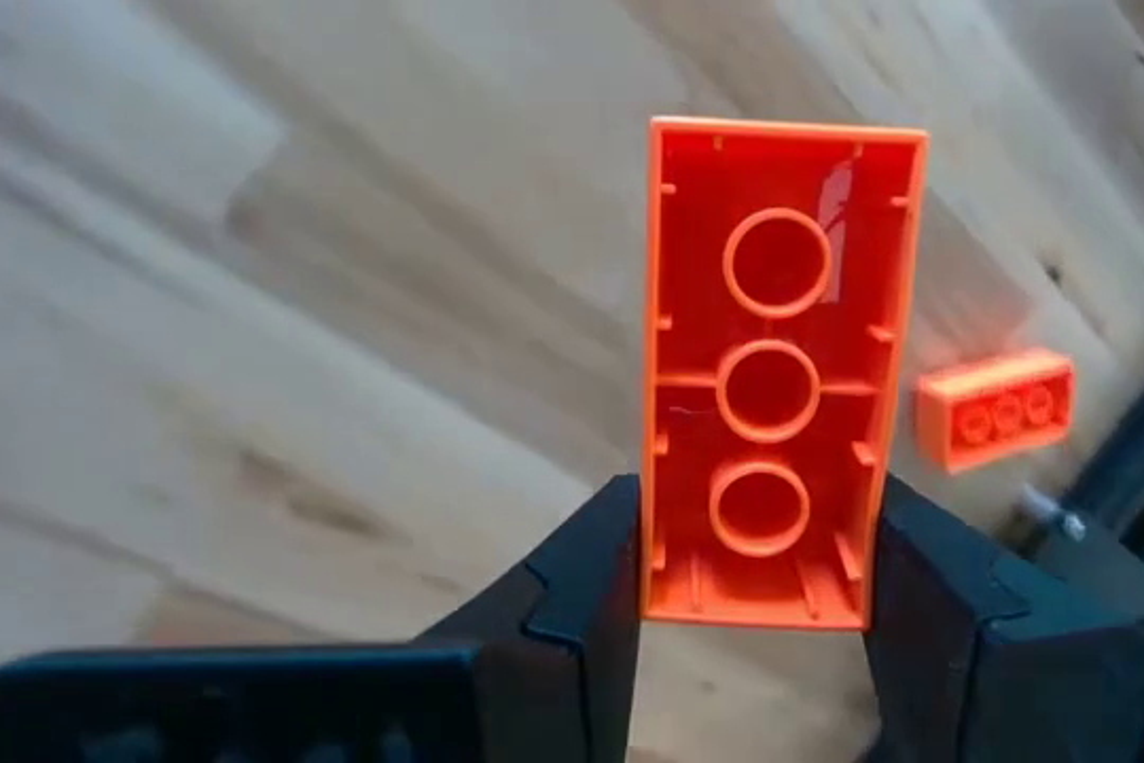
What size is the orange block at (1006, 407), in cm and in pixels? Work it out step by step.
Actual span ≈ 6.9 cm
Edges: (915, 428), (1072, 393)
Span in the image = sqrt((1072 - 915)^2 + (428 - 393)^2) = 161 px
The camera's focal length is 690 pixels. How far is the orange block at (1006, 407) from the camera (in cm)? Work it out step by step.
Depth = focal length * actual span / span in the image = 690 * 6.9 / 161 = 29.6 cm
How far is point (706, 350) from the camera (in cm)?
8.7
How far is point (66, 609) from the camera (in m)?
0.203
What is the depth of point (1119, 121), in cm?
28.4
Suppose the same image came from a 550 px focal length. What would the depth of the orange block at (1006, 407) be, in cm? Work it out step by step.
Depth = focal length * actual span / span in the image = 550 * 6.9 / 161 = 23.6 cm
